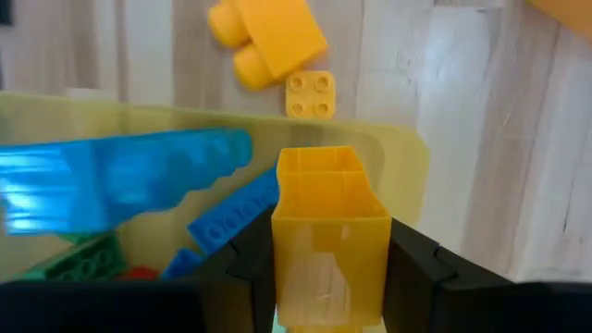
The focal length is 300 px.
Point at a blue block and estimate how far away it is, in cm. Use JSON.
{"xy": [79, 185], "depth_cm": 10.1}
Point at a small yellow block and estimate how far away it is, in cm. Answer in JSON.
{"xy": [309, 83], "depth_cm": 19.3}
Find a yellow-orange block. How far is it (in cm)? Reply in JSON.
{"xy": [344, 220], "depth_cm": 8.0}
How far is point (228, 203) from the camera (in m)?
0.22
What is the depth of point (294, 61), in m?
0.18
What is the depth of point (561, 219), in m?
0.21
